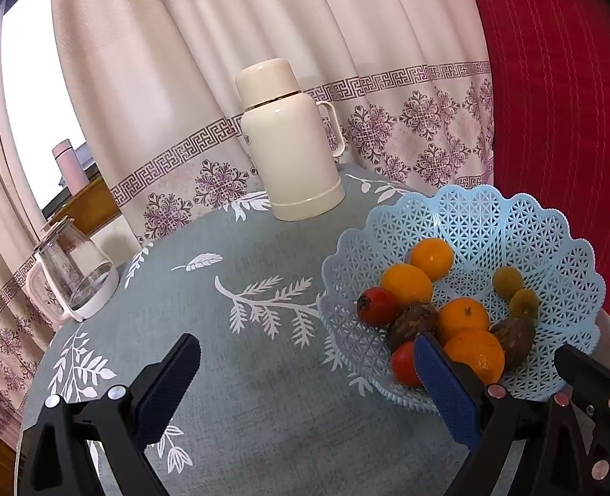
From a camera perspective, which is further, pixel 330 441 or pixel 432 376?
pixel 330 441

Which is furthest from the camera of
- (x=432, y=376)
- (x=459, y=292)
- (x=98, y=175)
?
(x=98, y=175)

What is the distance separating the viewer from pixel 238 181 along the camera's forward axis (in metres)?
0.593

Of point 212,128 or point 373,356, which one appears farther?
point 212,128

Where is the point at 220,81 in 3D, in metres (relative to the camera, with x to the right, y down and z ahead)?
(-0.189, -0.380, 0.496)

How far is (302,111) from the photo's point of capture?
338 mm

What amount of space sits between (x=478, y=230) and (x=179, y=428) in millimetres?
328

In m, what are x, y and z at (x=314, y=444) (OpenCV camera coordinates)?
(0.006, 0.127, 0.138)

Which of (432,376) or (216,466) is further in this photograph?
(216,466)

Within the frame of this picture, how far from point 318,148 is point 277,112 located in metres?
0.082

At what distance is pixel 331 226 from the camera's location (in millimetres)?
358

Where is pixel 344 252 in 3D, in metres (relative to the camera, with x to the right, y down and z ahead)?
(0.033, 0.004, 0.220)

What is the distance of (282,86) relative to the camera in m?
0.323

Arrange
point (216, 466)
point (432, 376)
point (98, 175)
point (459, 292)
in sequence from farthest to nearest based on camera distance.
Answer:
point (98, 175)
point (459, 292)
point (216, 466)
point (432, 376)

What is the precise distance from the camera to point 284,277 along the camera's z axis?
0.295 metres

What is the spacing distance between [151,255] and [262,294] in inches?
13.59

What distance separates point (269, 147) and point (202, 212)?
1.094 ft

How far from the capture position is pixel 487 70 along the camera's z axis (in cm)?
64.6

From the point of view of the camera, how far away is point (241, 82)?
1.047 ft

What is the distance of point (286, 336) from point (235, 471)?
0.124 m

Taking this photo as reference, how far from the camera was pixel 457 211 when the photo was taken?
0.231 m

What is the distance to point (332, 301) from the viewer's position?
18.4cm

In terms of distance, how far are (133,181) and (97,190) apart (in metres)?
0.140
